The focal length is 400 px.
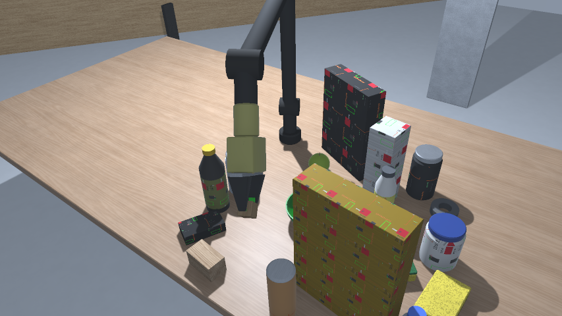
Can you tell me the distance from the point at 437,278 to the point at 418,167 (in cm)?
27.8

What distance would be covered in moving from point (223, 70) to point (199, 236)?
944 millimetres

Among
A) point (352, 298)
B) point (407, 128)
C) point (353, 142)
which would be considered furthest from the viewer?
point (353, 142)

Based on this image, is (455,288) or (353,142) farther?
(353,142)

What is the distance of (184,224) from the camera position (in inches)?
37.51

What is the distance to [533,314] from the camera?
0.77 metres

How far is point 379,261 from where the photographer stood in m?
0.61

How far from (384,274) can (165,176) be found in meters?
0.73

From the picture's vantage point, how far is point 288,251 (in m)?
0.91

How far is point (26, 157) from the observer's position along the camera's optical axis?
4.062 feet

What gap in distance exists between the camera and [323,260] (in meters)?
0.72

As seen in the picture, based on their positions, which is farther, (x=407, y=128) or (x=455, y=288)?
(x=407, y=128)

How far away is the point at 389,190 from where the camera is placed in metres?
0.90

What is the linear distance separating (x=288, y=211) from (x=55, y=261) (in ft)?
4.27

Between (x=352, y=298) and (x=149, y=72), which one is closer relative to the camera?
(x=352, y=298)

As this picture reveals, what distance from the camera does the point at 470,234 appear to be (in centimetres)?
93.4

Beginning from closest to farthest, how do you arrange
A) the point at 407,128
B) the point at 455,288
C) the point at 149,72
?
the point at 455,288, the point at 407,128, the point at 149,72

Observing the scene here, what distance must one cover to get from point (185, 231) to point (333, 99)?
0.51 meters

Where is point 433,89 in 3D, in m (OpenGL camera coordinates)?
(1.042, 0.471, -2.736)

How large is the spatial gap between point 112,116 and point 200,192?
0.55 m

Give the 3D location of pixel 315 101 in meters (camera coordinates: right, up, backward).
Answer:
(0.127, 0.205, -1.461)

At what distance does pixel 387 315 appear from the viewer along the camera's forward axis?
66.7 centimetres

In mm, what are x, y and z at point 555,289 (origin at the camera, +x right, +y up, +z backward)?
(558, -269, -809)
